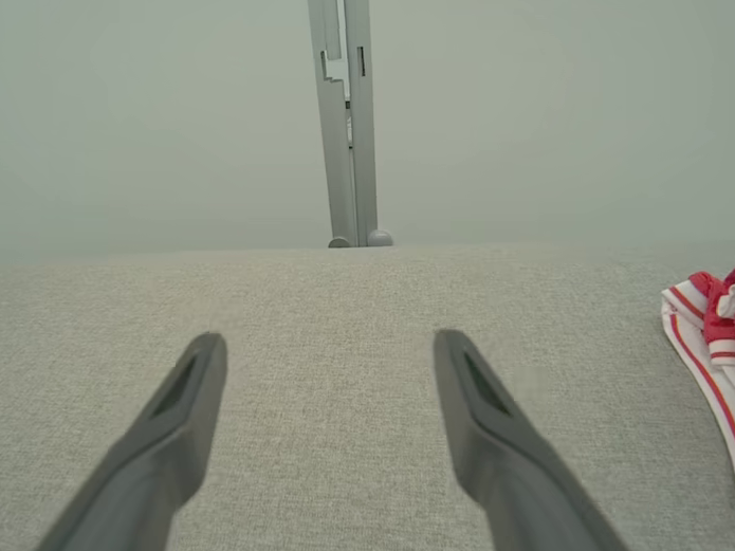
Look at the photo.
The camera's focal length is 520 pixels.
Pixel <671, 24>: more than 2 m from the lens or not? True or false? false
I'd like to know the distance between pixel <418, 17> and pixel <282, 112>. roughly 0.214 m
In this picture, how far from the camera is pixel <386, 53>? roughly 0.710 m
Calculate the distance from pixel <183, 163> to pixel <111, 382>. roughly 0.538 m
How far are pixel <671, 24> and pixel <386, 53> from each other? roughly 0.342 m
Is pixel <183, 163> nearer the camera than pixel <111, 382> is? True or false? false
